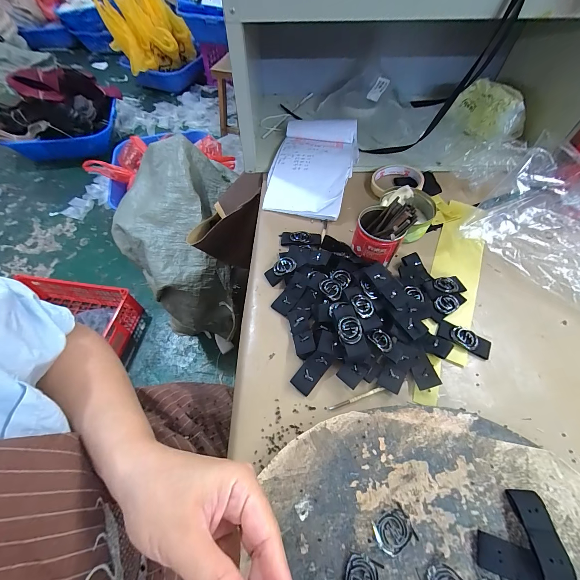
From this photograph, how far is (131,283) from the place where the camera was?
1257 mm

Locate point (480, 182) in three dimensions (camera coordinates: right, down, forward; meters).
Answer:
(0.340, -0.192, 0.499)

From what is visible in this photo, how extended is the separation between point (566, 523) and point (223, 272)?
79.2 centimetres

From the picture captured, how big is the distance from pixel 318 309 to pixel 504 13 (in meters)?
0.440

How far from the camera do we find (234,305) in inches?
34.75

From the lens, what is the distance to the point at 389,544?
23.8cm

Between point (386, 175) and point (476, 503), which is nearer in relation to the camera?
point (476, 503)

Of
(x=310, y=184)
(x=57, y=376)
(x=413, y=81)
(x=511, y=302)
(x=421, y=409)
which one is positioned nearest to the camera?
(x=57, y=376)

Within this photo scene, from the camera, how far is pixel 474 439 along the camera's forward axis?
283 millimetres

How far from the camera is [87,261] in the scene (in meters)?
1.376

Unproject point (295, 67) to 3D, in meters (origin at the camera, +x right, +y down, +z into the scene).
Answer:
(0.014, -0.574, 0.718)

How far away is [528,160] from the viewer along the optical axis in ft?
1.504

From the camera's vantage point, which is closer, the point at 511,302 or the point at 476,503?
the point at 476,503

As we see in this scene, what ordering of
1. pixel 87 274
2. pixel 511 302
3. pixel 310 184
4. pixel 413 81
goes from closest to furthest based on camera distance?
pixel 511 302 → pixel 310 184 → pixel 413 81 → pixel 87 274

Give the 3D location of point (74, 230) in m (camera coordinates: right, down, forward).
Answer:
(-1.166, -0.320, 1.509)

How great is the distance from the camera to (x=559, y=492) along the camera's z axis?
0.262 m

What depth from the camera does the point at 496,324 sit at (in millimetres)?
371

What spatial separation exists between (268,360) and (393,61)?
0.775 m

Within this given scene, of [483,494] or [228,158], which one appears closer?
[483,494]

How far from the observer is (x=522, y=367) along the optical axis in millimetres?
341

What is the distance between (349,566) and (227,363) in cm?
86.9

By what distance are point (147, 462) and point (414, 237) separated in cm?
42.8

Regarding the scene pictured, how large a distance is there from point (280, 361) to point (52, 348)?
22.0cm
